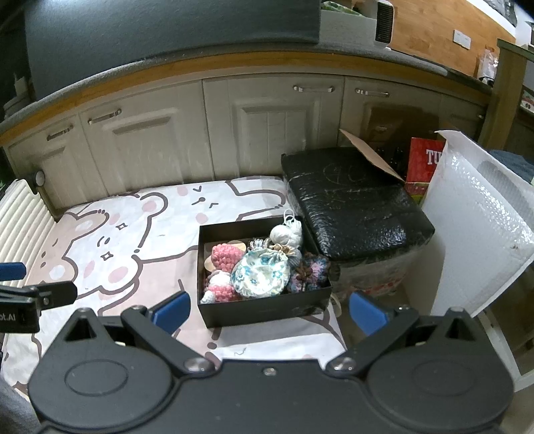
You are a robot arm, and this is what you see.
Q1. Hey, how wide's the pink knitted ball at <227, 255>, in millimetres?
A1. about 45 mm

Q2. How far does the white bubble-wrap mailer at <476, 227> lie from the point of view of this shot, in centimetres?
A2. about 34.0 cm

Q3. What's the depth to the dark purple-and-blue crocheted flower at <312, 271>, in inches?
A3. about 14.1 in

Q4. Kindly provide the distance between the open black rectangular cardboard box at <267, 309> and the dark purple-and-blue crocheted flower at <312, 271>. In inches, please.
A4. about 3.4 in

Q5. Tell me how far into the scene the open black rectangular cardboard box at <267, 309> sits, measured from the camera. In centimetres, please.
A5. about 34.8 cm

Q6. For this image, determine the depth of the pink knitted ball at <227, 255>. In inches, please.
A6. about 15.0 in

